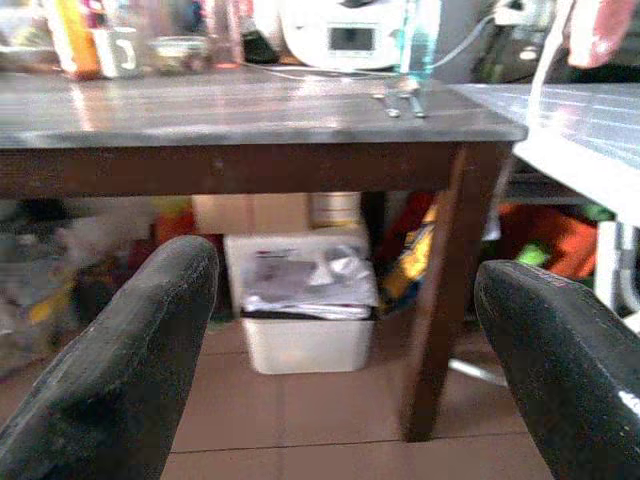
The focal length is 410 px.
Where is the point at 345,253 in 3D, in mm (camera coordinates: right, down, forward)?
(60, 43, 1021)

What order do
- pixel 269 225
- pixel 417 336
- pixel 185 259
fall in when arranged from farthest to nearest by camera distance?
pixel 269 225
pixel 417 336
pixel 185 259

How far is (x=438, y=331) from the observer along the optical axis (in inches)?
27.86

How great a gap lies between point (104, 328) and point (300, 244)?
1.00 metres

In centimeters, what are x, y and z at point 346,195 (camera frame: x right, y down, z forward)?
(6.6, -10.9, 108.2)

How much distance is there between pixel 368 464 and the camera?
856 millimetres

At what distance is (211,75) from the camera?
2.743 feet

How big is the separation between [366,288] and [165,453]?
885 mm

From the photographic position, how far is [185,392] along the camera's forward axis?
81mm

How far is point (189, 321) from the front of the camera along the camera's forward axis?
0.08 m

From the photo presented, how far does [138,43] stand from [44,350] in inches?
32.82

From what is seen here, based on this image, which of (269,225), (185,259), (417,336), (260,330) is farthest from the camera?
(269,225)

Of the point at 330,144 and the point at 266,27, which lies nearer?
the point at 330,144

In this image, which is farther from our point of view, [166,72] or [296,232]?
[296,232]

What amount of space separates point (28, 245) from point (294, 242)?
26.41 inches

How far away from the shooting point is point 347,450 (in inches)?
34.77

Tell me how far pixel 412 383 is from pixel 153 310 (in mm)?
809

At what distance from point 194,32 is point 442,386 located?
99.0cm

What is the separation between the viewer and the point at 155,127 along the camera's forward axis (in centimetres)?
48.6

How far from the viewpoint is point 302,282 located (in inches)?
38.23

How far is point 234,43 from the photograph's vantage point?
91.6cm

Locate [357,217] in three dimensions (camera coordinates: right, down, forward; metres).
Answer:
(0.099, -0.052, 1.119)

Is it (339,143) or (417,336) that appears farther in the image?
(417,336)
